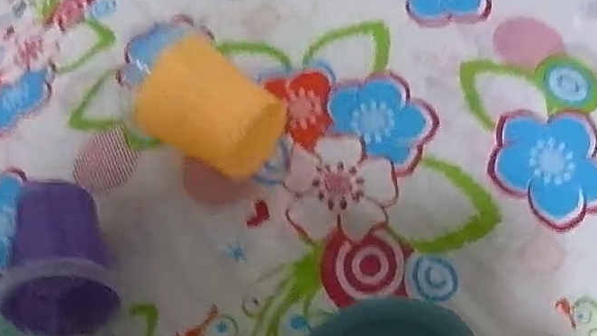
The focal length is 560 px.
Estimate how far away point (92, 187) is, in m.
0.35
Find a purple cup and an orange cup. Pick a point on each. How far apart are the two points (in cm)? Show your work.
Purple cup: pixel (56, 289), depth ≈ 28.1 cm
Orange cup: pixel (195, 103), depth ≈ 29.9 cm
Difference in the image plane ≈ 12.9 cm
Depth difference = 29.9 - 28.1 = 1.8 cm
Straight-line distance = √(difference in the image plane² + depth difference²) = √(12.9² + 1.8²) = 13.0 cm
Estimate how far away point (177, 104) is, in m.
0.30
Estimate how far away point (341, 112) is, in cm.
35.0
